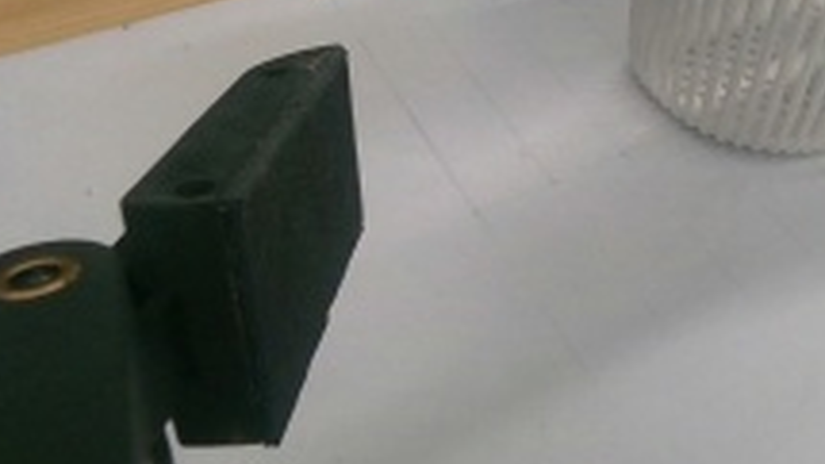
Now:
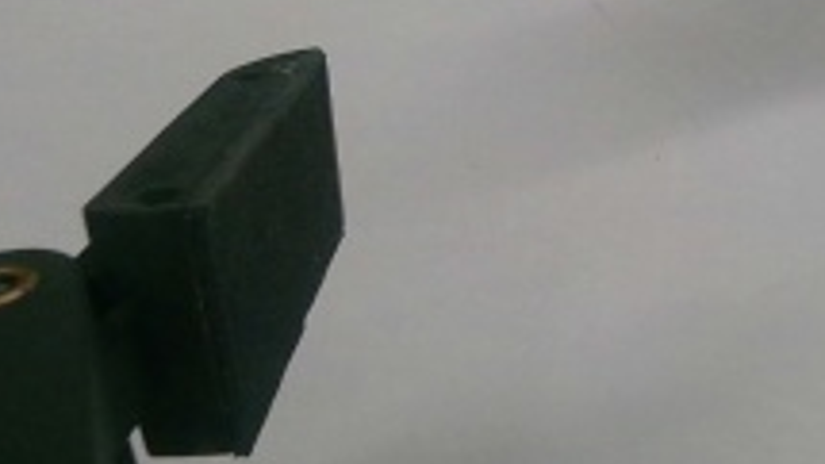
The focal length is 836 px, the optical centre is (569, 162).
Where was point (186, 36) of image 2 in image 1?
hidden
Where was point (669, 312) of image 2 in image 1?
out of view
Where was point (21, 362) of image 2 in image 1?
on the gripper
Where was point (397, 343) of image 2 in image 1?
out of view
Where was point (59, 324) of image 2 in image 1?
on the gripper
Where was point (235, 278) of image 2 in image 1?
on the gripper
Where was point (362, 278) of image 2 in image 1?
out of view
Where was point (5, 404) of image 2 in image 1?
on the gripper
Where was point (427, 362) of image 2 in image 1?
out of view
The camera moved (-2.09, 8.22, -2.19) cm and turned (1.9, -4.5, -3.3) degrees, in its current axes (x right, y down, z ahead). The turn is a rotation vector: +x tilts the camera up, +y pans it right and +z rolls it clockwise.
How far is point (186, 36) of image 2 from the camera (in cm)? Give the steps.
In image 1: hidden, so can't triangulate
Depth by eye: about 28.0 cm
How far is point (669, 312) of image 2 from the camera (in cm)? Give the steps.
In image 1: out of view, so can't triangulate
Depth by eye: about 21.5 cm
